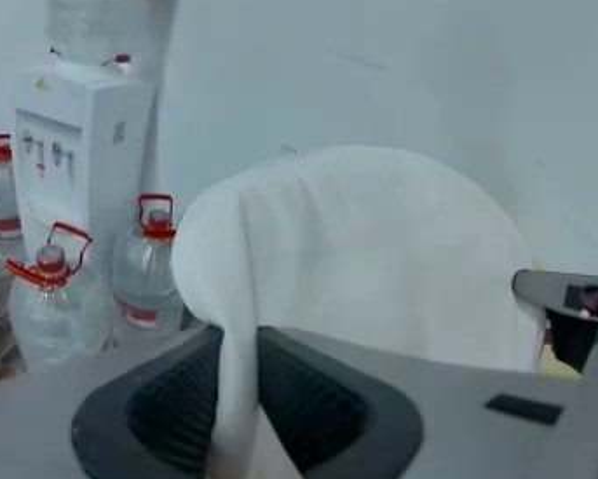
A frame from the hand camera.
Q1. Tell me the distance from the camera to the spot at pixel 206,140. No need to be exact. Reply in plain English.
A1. The camera is 0.75 m from the spot at pixel 206,140.

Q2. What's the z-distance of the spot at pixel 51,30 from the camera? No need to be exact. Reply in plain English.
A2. The depth is 0.32 m.

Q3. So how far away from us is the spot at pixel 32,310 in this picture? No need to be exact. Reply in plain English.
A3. It's roughly 0.41 m from the lens.

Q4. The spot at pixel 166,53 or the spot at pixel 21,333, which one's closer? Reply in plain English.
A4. The spot at pixel 21,333 is closer to the camera.

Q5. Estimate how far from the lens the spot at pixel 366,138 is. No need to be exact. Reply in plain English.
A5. 0.77 m or so.

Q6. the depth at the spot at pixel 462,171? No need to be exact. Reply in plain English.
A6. 0.83 m, roughly.

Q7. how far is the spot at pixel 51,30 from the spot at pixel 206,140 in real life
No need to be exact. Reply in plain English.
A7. Roughly 0.54 m.

